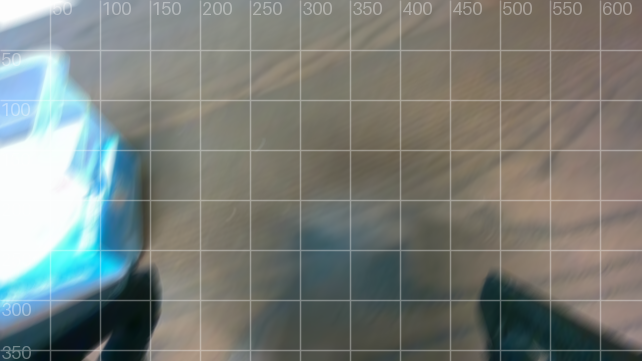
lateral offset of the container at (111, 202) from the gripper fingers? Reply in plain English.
For the container at (111, 202): 0.14 m left.

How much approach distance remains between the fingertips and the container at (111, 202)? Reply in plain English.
0.12 m or so.

